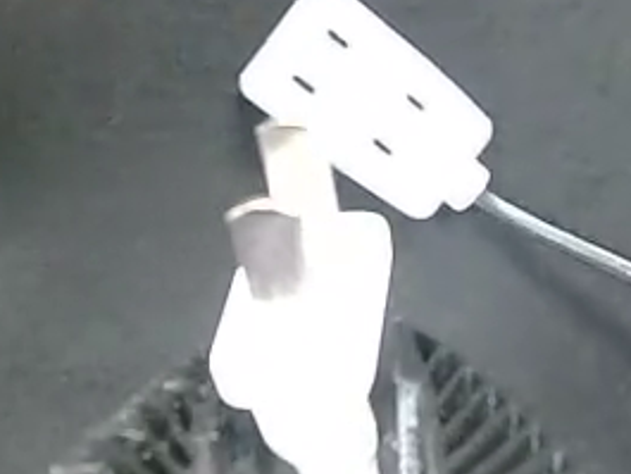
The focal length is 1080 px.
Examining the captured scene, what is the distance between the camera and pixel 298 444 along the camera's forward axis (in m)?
0.118

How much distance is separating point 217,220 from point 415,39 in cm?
6.0

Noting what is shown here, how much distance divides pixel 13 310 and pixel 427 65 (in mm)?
105

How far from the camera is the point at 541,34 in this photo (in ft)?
0.810

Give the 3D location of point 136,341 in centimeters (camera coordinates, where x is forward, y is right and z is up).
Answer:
(24.5, -3.9, -2.3)

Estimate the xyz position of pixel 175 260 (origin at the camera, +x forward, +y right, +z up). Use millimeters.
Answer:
(244, -31, -5)

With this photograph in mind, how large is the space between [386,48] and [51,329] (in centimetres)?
9.6

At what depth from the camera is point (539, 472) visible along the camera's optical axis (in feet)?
0.335

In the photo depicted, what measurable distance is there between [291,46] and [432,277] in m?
0.062

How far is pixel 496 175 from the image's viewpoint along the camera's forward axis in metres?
0.250

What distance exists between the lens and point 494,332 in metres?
0.256

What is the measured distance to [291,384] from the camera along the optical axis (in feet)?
0.385

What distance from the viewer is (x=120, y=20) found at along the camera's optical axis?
0.770 feet

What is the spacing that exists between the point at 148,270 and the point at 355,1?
0.247 ft

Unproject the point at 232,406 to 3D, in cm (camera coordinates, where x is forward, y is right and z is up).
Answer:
(11.9, -0.9, -1.8)

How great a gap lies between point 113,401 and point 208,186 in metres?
0.052

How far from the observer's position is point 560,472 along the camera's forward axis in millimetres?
102

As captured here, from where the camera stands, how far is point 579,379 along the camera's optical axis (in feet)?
0.854
